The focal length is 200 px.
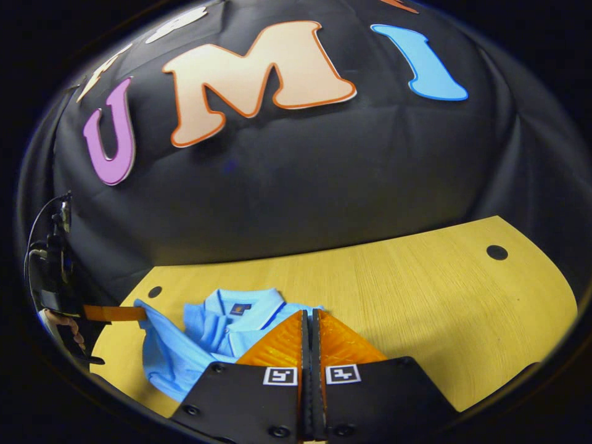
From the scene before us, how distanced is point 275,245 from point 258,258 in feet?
0.226

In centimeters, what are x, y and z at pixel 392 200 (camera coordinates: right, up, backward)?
(19.3, 5.1, -36.0)

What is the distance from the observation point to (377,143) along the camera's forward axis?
0.311 meters

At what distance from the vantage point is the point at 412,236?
38.9 cm

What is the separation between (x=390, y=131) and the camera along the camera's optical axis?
29.8cm

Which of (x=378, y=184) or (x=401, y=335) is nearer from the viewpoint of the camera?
(x=401, y=335)

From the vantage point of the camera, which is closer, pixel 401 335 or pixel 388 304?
pixel 401 335

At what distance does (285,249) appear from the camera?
43.6 centimetres

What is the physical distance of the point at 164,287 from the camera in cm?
41.6

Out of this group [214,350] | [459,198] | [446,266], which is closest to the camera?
[214,350]

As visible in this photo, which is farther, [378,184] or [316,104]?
[378,184]

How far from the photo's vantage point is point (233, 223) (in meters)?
0.407

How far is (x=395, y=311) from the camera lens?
0.766ft

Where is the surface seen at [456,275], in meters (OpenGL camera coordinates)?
(0.273, -0.103, -0.242)

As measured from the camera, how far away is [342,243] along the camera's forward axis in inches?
16.51

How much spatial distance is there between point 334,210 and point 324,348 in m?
0.318

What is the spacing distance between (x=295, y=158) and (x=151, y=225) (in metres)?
0.409

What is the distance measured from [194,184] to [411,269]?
1.506 ft

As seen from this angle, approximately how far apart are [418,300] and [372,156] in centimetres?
29.0

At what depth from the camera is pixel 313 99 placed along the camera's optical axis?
28.3cm

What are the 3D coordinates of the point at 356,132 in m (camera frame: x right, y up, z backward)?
(0.105, 0.181, -0.306)

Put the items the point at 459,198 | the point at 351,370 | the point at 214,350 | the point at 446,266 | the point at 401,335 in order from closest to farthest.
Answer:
the point at 351,370 < the point at 401,335 < the point at 214,350 < the point at 446,266 < the point at 459,198

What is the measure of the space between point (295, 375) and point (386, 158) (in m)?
0.375
